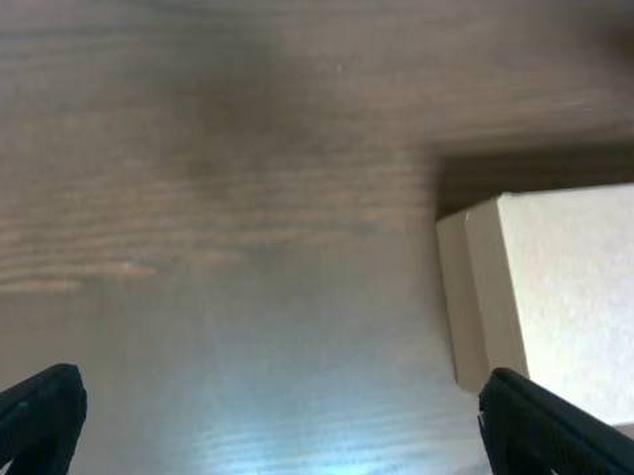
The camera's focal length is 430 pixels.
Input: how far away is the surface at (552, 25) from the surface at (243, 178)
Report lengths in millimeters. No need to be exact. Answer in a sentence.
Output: That's roughly 314 mm.
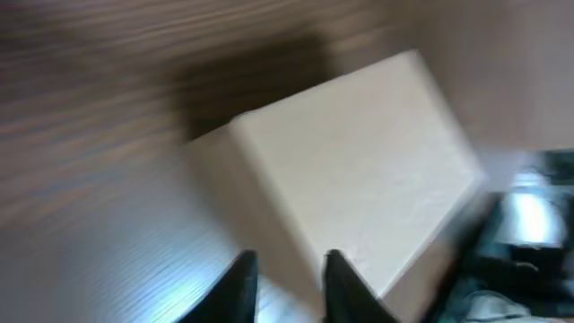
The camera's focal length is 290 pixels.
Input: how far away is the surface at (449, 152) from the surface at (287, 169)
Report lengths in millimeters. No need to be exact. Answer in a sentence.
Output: That's roughly 175 mm.
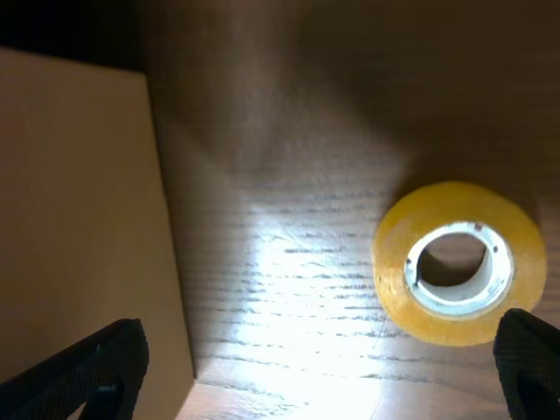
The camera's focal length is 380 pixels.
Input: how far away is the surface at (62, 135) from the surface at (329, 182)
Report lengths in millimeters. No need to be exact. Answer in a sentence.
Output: That's roughly 85 mm.
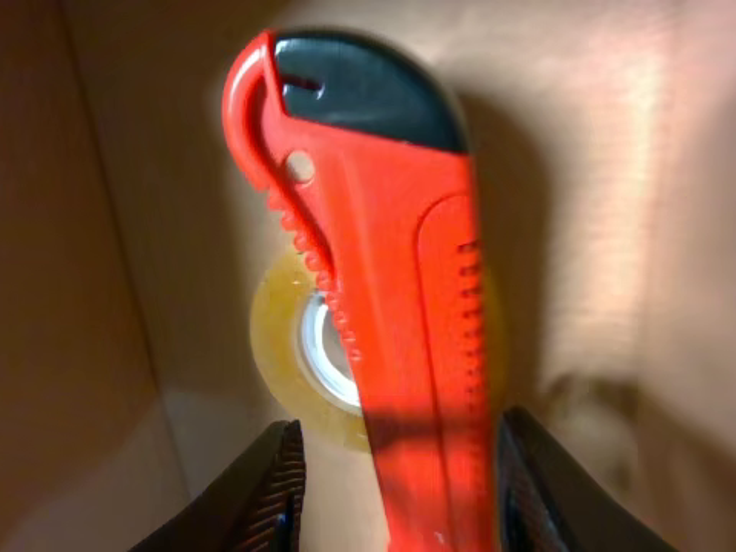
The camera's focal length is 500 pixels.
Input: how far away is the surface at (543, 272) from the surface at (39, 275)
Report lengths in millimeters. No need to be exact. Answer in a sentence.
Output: That's roughly 112 mm.
